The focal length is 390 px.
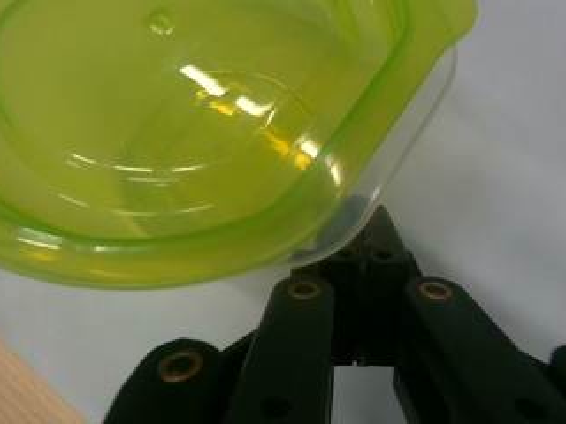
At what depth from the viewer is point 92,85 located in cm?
14.2

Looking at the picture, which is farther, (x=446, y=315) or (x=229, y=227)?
(x=229, y=227)

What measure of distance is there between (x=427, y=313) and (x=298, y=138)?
0.237ft

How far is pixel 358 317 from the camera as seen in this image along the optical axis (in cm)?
7.8

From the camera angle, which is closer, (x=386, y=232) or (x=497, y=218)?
(x=386, y=232)

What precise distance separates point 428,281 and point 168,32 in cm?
13.4

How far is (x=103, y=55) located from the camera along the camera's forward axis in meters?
0.15

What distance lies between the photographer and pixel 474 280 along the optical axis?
111 mm

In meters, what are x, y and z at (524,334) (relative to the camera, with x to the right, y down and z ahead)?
(0.069, 0.035, 0.105)

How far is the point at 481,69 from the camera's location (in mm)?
136

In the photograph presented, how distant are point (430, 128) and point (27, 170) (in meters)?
0.13

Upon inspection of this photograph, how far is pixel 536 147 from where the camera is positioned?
124mm

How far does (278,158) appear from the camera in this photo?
117 millimetres

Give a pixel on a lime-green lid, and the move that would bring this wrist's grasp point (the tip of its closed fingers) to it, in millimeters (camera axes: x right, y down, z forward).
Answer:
[183,133], offset (-49, -32, 15)

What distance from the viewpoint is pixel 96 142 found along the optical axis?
12.9cm

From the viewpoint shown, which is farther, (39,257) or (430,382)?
(39,257)

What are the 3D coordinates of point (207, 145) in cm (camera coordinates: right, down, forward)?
(-2.3, -2.1, 12.3)

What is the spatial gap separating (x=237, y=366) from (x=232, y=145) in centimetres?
7.5
